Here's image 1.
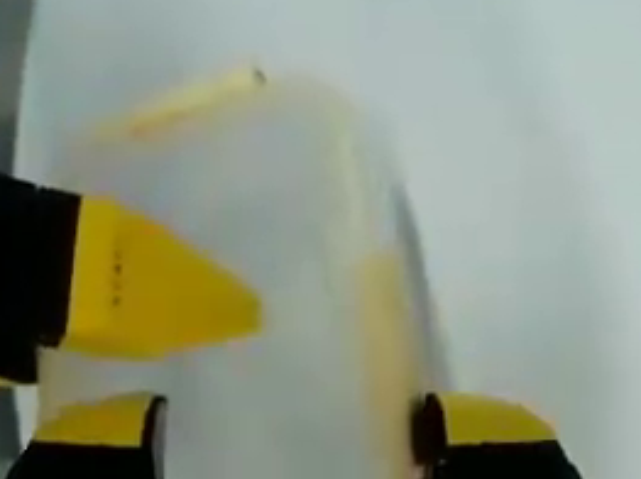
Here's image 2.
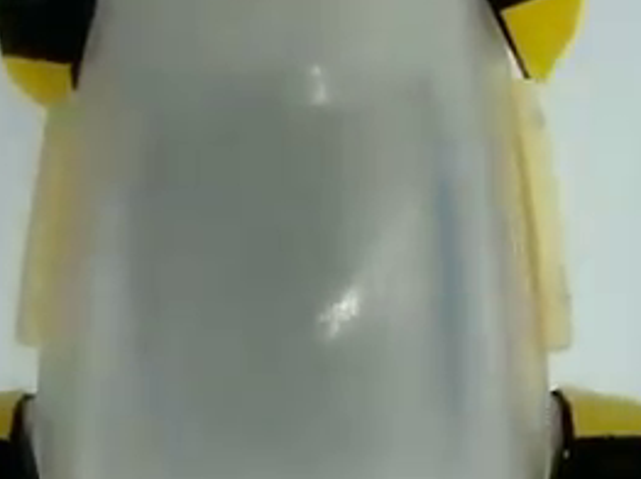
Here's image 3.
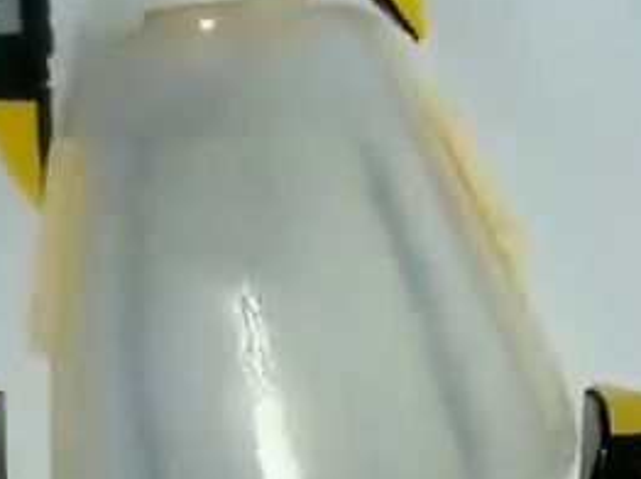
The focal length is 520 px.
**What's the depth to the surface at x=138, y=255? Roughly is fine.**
20 cm

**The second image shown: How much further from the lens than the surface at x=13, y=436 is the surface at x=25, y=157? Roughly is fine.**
10 cm

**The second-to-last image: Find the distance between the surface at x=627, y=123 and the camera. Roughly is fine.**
19 cm

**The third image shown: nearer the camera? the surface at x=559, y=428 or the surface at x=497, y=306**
the surface at x=559, y=428

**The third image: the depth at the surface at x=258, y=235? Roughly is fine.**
20 cm

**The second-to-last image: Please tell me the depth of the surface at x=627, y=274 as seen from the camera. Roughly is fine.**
18 cm

